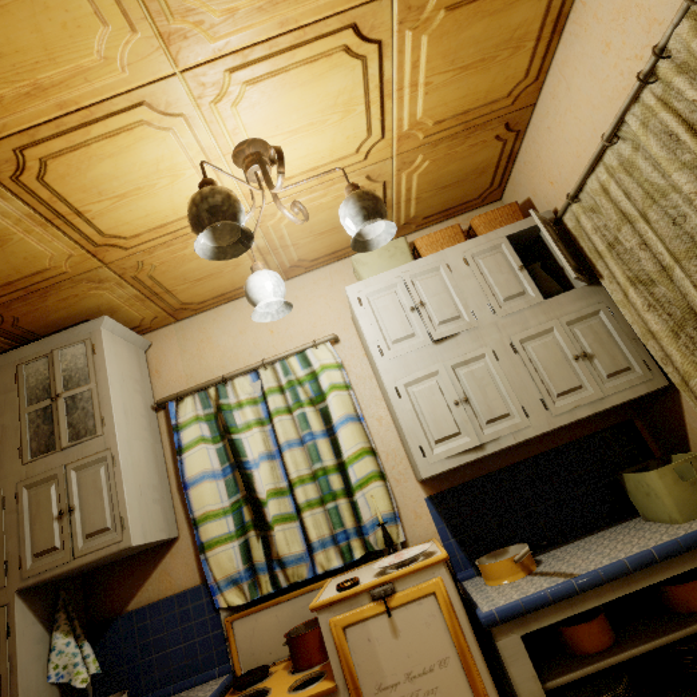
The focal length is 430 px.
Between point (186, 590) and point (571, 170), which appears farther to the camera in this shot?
point (186, 590)

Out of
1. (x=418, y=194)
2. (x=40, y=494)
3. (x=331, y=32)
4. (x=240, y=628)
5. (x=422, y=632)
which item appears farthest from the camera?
(x=418, y=194)

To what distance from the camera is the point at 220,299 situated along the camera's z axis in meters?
2.98

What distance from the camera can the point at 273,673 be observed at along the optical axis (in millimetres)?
2198

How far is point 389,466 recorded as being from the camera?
261 centimetres

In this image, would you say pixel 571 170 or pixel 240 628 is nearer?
pixel 571 170

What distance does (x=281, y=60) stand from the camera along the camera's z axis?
1.57 meters

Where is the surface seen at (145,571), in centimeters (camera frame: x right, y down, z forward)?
(-120, 131, 257)

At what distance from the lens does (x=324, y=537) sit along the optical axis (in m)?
2.48

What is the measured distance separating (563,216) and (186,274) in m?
2.18

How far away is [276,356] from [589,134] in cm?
208

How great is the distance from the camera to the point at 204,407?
2784 millimetres

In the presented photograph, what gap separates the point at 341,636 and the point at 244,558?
87 cm

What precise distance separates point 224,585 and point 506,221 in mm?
2680

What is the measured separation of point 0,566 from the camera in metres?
2.16

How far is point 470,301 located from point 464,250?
0.32 meters

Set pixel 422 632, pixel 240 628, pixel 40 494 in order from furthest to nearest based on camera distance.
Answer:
pixel 240 628
pixel 40 494
pixel 422 632

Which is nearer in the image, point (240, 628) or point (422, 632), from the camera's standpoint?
point (422, 632)

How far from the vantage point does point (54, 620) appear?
2282mm

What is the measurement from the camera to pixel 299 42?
1532mm

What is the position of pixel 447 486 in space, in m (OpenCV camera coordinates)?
(0.57, 0.79, 2.55)

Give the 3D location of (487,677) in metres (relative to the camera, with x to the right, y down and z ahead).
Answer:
(0.53, 1.26, 1.74)

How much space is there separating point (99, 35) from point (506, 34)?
1.63 metres
